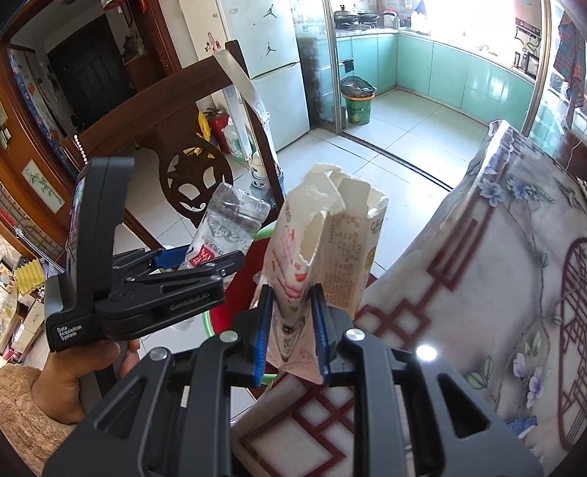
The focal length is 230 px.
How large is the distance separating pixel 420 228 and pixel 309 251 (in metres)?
1.226

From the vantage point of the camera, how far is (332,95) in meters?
1.493

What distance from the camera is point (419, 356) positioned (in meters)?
0.064

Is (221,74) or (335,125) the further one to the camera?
(335,125)

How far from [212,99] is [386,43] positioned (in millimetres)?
1836

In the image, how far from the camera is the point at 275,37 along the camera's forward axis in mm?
1043

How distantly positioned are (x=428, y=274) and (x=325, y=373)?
22.0cm

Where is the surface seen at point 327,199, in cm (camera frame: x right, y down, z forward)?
(1.5, -1.7, 9.9)

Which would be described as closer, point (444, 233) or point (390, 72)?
point (444, 233)

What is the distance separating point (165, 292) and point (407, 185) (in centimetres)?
145.4

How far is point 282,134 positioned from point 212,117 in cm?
56.9

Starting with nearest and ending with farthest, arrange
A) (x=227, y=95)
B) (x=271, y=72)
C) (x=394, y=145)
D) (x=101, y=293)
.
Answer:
(x=101, y=293), (x=227, y=95), (x=271, y=72), (x=394, y=145)

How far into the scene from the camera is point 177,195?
47.4 centimetres

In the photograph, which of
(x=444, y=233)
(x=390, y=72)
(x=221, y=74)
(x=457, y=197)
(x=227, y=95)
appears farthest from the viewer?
(x=390, y=72)

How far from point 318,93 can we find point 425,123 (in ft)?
3.347

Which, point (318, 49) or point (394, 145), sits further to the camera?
point (394, 145)

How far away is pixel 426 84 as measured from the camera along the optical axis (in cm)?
187.1

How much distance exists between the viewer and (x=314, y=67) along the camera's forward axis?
139.1 centimetres

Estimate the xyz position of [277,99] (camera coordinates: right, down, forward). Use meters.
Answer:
(-0.110, -0.937, 1.378)

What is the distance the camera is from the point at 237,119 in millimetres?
509

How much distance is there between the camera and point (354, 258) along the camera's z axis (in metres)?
0.127

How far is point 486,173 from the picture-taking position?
0.992 feet

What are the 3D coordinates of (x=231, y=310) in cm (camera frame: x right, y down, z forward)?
(-11.7, 13.8, 42.1)
